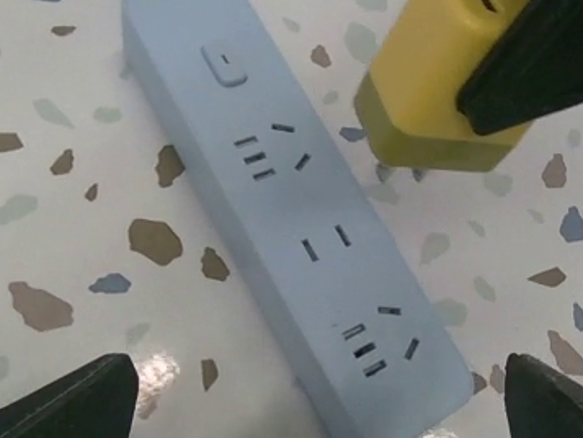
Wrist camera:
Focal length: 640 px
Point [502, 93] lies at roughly 136 mm from the camera.
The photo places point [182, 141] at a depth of 219 mm.
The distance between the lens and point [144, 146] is 231 mm.
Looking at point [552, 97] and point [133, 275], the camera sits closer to point [552, 97].
